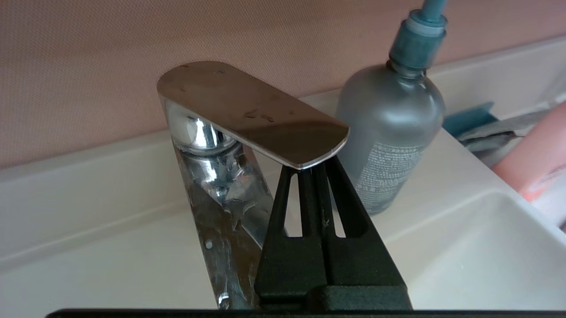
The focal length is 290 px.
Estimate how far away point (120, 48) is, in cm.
20.4
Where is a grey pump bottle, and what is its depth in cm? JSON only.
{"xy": [390, 102], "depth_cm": 17.1}
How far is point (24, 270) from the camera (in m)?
0.268
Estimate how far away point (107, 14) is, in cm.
18.7
